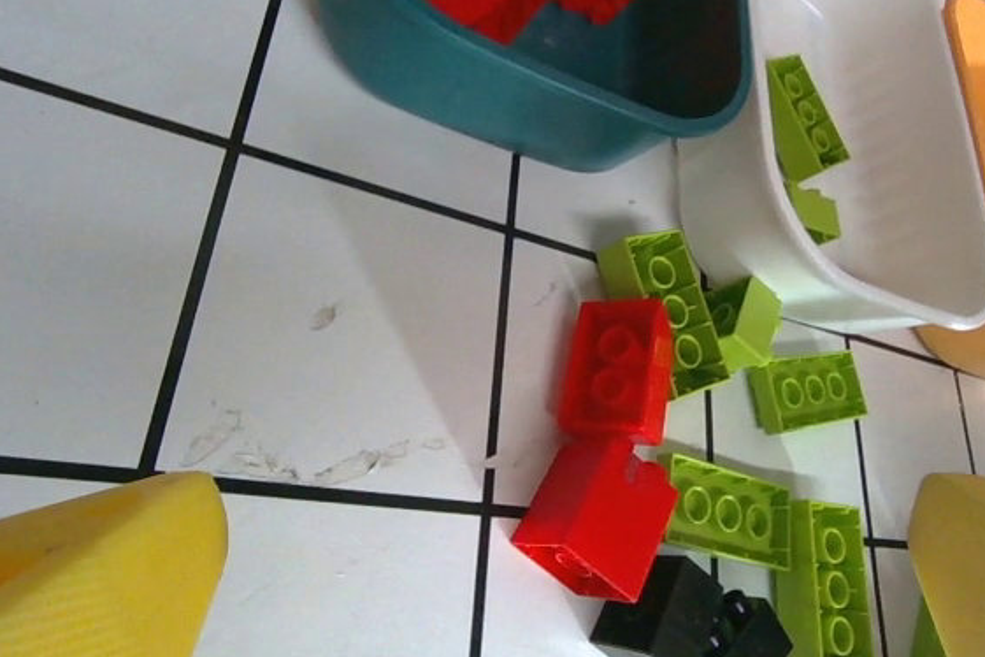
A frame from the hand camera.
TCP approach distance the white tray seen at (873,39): 364 mm
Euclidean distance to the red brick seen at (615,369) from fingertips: 149 mm
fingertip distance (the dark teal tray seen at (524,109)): 160 mm
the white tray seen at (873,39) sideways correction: right: 189 mm
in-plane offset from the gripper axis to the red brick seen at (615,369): right: 19 mm; down: 71 mm
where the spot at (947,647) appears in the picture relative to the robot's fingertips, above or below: below
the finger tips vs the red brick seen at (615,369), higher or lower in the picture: lower
